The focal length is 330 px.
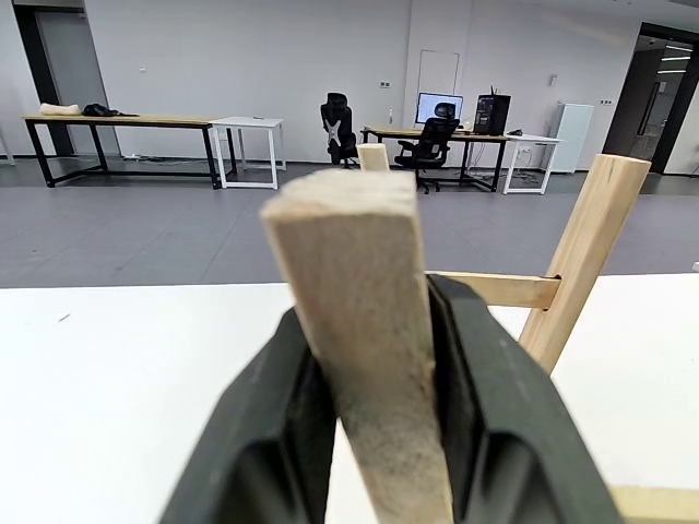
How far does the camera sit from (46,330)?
37.1 centimetres

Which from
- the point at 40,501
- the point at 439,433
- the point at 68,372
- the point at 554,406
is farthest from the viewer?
the point at 68,372

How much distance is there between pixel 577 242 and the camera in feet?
0.685

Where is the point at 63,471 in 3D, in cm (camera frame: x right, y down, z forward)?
(-22.6, 14.3, 24.3)

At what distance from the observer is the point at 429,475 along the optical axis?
8.2 centimetres

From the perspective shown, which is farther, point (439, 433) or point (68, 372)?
point (68, 372)

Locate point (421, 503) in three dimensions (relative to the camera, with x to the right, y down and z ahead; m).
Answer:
(0.014, 0.060, 0.088)

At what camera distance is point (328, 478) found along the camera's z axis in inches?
2.95

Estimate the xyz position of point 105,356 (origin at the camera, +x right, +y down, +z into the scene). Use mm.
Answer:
(-273, 81, 344)

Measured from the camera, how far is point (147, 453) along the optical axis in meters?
0.260

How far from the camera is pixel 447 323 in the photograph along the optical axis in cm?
6.6

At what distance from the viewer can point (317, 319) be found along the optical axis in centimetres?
6.3

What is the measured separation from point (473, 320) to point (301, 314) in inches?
1.34

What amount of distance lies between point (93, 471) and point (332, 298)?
0.999 ft

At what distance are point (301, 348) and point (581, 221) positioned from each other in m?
0.210

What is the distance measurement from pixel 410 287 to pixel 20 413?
39.6 centimetres

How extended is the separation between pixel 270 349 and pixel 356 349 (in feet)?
0.055

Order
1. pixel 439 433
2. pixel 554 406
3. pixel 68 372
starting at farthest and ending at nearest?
pixel 68 372, pixel 439 433, pixel 554 406

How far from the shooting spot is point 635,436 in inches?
11.87

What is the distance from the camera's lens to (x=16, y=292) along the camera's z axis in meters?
0.424

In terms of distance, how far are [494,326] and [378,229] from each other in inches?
1.19

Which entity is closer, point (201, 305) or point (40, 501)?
point (40, 501)

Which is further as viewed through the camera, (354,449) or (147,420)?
(147,420)
